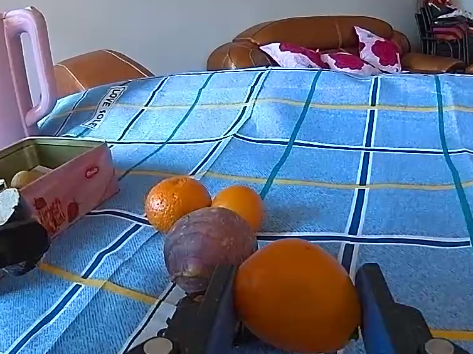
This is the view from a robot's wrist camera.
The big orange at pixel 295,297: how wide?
About 3.8 cm
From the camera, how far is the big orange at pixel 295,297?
About 10.4 cm
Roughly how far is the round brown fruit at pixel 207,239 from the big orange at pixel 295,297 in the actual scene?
About 8.7 cm
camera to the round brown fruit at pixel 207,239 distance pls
About 18.0 cm
